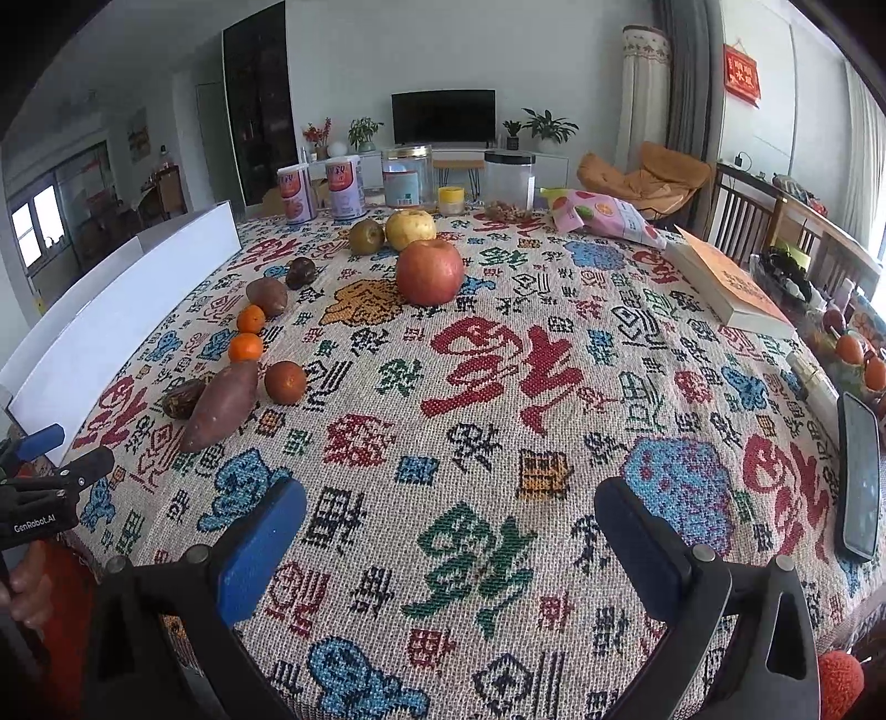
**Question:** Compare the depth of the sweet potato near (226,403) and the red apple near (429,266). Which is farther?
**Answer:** red apple

